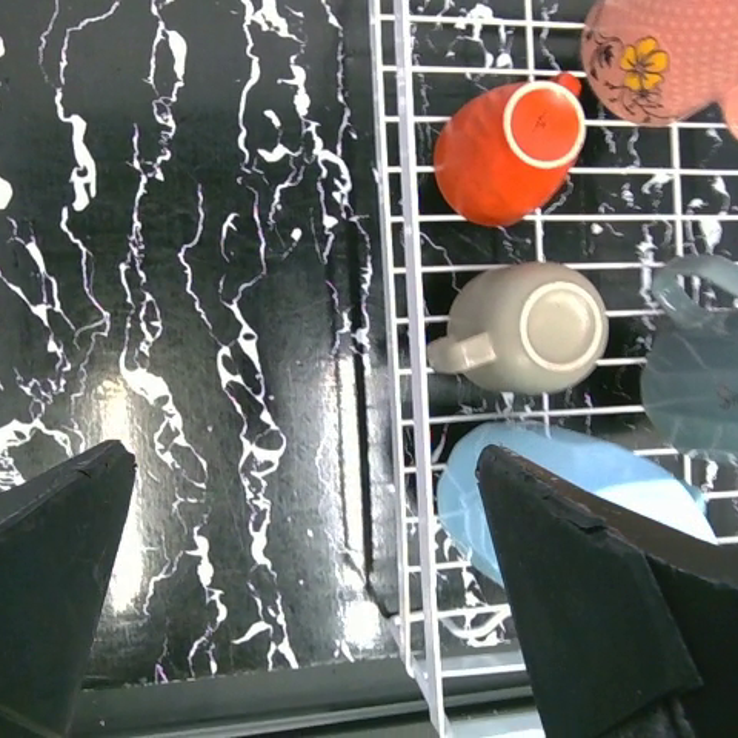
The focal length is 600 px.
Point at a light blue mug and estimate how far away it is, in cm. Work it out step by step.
Location: (724, 369)
Opposite edges: (723, 259), (723, 462)
Size in pixels = 462 - 259 = 203 px
Physical size ≈ 9.9 cm
Depth = focal length · physical size / size in pixels = 600 · 9.9 / 203 = 29.3 cm
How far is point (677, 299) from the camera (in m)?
0.316
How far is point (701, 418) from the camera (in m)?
0.298
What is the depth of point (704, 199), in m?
0.381
